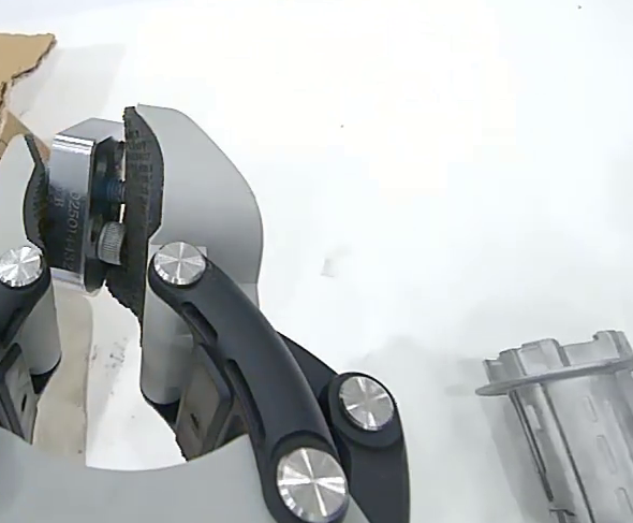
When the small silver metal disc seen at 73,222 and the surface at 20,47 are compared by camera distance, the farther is the surface at 20,47.
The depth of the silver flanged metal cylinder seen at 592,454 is 8 inches.
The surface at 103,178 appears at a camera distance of 4 inches.
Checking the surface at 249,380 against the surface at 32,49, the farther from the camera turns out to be the surface at 32,49.
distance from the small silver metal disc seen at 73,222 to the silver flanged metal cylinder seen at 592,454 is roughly 7 inches
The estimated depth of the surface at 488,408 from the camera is 10 inches.
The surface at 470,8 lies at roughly 13 inches from the camera.
